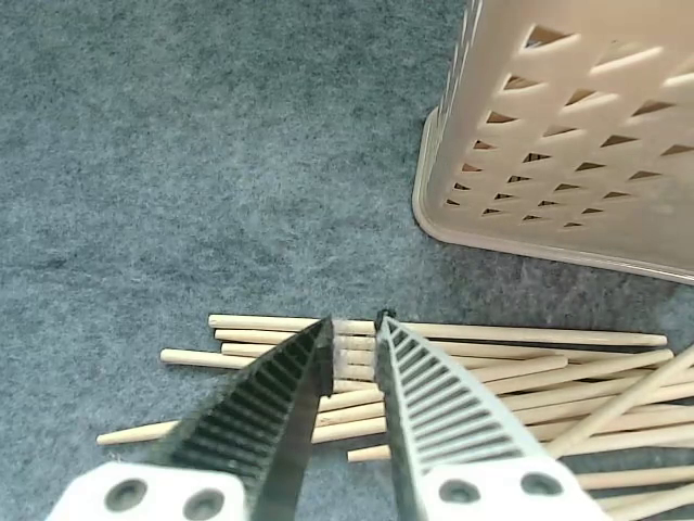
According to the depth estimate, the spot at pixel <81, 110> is 25cm from the camera.
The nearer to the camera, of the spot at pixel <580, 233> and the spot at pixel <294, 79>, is the spot at pixel <580, 233>.
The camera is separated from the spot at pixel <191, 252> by 22cm.
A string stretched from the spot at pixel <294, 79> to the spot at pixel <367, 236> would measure 9cm.
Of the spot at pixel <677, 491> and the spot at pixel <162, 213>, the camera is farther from the spot at pixel <162, 213>.
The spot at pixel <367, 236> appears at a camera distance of 22cm.
